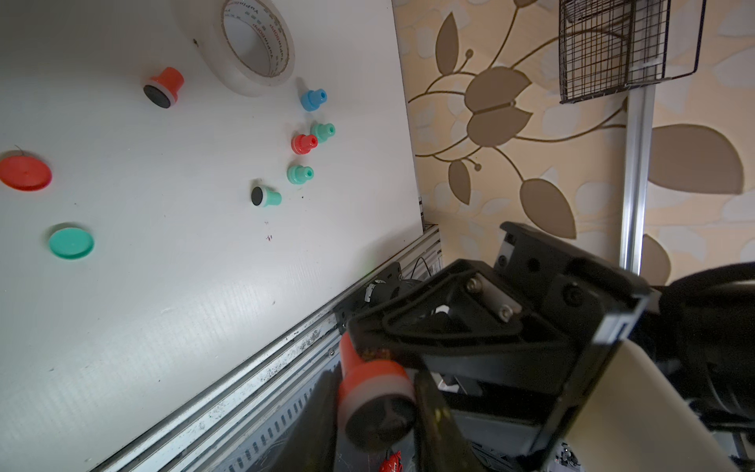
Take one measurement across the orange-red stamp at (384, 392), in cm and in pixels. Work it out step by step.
True span ≈ 2.3 cm
Opposite edges: (338, 391), (414, 394)
Span in the image = √((414 − 338)² + (394 − 391)²) = 76 px
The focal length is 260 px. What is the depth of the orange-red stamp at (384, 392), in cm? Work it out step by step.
Depth = focal length × true span ÷ span in the image = 260 × 2.3 ÷ 76 = 7.9 cm
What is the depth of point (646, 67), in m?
0.404
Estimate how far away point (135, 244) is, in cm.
26.5
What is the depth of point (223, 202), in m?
0.325
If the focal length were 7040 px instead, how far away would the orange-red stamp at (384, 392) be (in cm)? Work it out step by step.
Depth = focal length × true span ÷ span in the image = 7040 × 2.3 ÷ 76 = 213.1 cm
